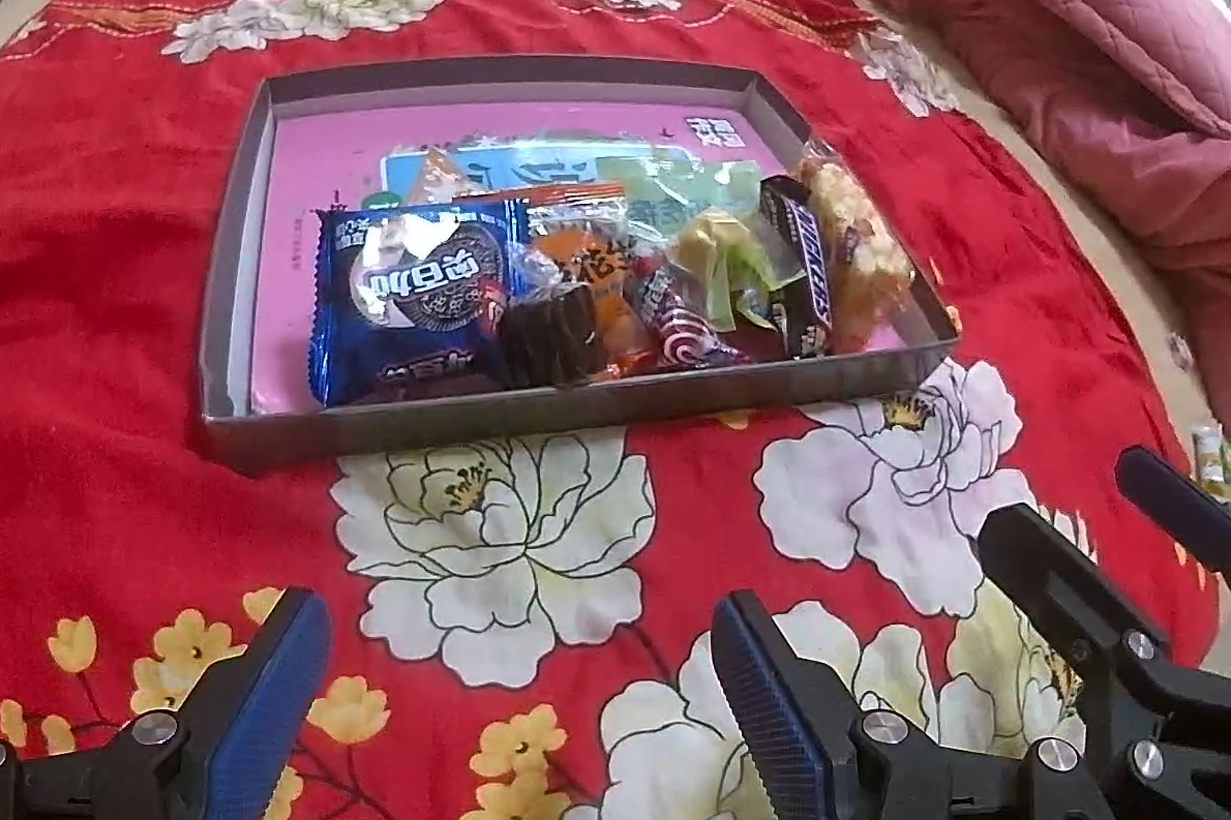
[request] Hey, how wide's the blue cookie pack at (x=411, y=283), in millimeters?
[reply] I'd estimate 60 mm.
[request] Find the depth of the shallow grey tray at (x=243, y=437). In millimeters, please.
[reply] It's roughly 186 mm from the lens.
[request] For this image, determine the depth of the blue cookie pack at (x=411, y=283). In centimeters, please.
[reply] The blue cookie pack at (x=411, y=283) sits about 18.7 cm away.
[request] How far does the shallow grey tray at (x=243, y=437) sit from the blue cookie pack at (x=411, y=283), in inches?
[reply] They're about 2.8 in apart.
